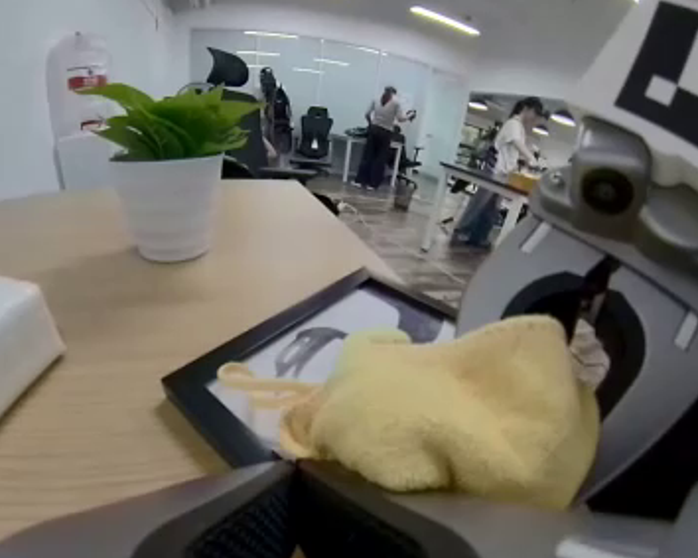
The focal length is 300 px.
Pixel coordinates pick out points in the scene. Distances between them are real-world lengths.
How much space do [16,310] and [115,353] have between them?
0.212 feet

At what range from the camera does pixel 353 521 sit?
67 mm

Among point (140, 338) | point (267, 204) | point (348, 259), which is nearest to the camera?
point (140, 338)

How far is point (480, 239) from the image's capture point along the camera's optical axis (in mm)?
2952

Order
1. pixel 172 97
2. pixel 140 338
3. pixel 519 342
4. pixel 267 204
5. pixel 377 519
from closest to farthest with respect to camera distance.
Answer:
pixel 377 519 < pixel 519 342 < pixel 140 338 < pixel 172 97 < pixel 267 204

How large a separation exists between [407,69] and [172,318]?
536.3 centimetres

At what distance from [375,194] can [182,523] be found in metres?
4.275

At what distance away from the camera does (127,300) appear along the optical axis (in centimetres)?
18.7

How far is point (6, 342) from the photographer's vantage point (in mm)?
82

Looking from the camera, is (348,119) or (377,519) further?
(348,119)

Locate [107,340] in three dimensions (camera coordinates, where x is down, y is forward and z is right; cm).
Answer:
(3.6, 14.9, -15.5)

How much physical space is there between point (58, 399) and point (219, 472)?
102 millimetres

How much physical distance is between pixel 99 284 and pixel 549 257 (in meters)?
0.301

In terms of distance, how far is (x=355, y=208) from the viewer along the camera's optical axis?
10.864 ft

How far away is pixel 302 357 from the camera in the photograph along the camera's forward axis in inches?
6.62

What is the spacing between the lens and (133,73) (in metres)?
1.920

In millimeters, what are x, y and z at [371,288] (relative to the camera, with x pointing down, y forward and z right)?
(8, 254, 19)

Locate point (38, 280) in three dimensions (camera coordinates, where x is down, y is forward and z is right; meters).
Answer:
(-0.009, 0.182, -0.282)

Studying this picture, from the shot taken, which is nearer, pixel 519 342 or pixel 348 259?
pixel 519 342

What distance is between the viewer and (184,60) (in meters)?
3.453

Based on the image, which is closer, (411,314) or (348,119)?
(411,314)

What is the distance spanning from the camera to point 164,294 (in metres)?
0.204

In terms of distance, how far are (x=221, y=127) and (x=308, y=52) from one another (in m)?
4.845
